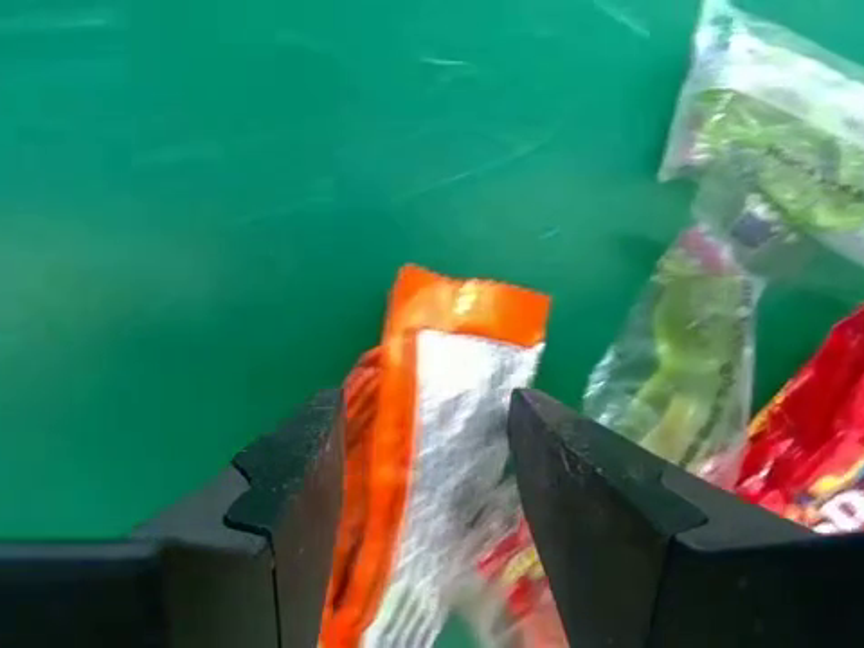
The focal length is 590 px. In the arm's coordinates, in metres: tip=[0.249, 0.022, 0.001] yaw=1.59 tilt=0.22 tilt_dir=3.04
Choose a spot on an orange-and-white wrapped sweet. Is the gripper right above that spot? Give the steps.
Orange-and-white wrapped sweet: pixel (434, 458)
Where the gripper would land: (444, 419)
Error right in the picture ~ -0.002 m
Error up in the picture ~ -0.007 m
Picture right, in the arm's axes = (cos(yaw), sin(yaw)) = (cos(1.59), sin(1.59)) = (-0.019, 1.000)
Picture up, in the arm's axes = (-sin(yaw), cos(yaw)) = (-1.000, -0.019)
Move = error right * picture right + error up * picture up = -0.002 * (-0.019, 1.000) + (-0.007) * (-1.000, -0.019) = (0.007, -0.002) m
Target = tip + move = (0.249, 0.022) + (0.007, -0.002) = (0.256, 0.020) m
Distance to move = sqrt(0.007**2 + (-0.002)**2) = 0.007 m
Lined up (within 0.02 m)? 0.007 < 0.02, so yes
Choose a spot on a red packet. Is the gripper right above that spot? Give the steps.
Red packet: pixel (857, 423)
Where the gripper would land: (444, 419)
Error right in the picture ~ 0.080 m
Error up in the picture ~ -0.003 m
Picture right, in the arm's axes = (cos(yaw), sin(yaw)) = (cos(1.59), sin(1.59)) = (-0.019, 1.000)
Picture up, in the arm's axes = (-sin(yaw), cos(yaw)) = (-1.000, -0.019)
Move = error right * picture right + error up * picture up = 0.080 * (-0.019, 1.000) + (-0.003) * (-1.000, -0.019) = (0.001, 0.080) m
Target = tip + move = (0.249, 0.022) + (0.001, 0.080) = (0.250, 0.102) m
Distance to move = sqrt(0.001**2 + 0.080**2) = 0.080 m
Lined up (within 0.02 m)? 0.080 >= 0.02, so no
